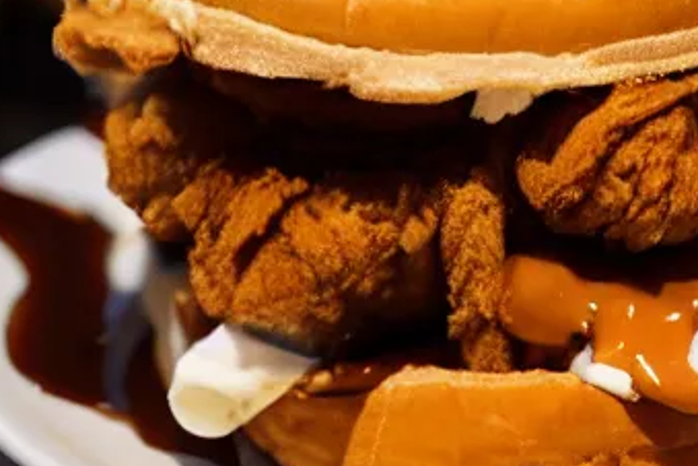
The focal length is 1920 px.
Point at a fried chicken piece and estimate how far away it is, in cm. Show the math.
Location: (276, 225)
Edge pixels: (108, 126), (441, 316)
Size in the image = √((441 - 108)² + (316 - 126)²) = 383 px
Physical size ≈ 5.9 cm
Depth = focal length × physical size / size in the image = 1920 × 5.9 / 383 = 29.6 cm
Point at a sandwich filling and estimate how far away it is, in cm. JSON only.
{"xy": [515, 221], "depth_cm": 29.4}
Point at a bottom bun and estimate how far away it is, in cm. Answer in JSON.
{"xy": [563, 436], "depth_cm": 29.2}
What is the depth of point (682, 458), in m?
0.296
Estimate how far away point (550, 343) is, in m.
0.292
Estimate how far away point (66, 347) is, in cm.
35.0
